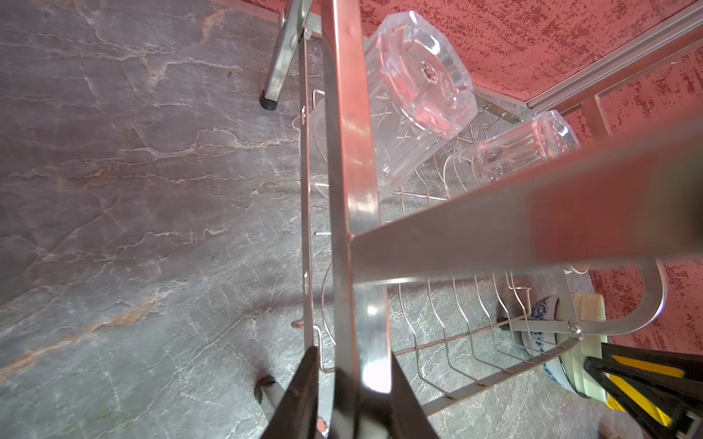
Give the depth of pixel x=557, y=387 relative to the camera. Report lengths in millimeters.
~371 millimeters
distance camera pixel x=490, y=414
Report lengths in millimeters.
~289 millimeters
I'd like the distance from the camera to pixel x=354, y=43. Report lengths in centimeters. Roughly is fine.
~9 centimeters
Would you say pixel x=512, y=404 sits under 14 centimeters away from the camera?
No
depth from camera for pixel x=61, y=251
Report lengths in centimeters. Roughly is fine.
~15 centimeters
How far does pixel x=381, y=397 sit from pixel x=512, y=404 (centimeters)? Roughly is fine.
~36 centimeters
